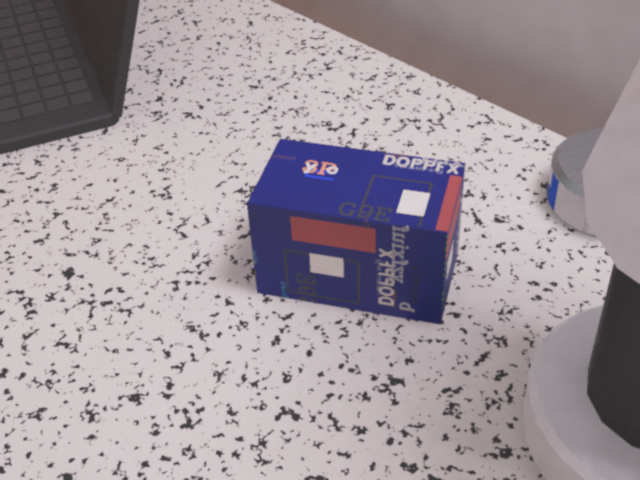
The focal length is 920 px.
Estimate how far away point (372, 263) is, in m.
0.534
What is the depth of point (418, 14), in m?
0.806
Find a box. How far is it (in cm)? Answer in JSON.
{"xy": [357, 229], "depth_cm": 52.0}
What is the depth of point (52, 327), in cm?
56.5
